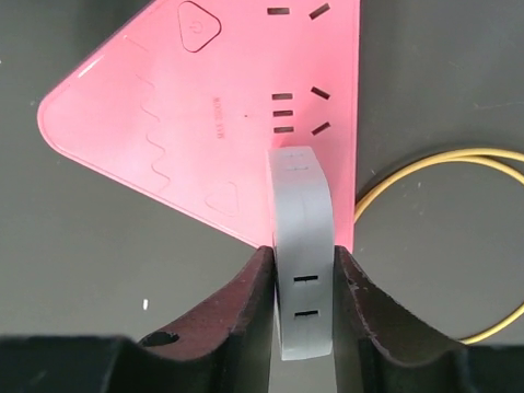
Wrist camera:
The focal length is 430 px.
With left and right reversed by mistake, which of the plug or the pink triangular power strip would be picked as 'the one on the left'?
the plug
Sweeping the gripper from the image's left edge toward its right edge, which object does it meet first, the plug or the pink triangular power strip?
the pink triangular power strip
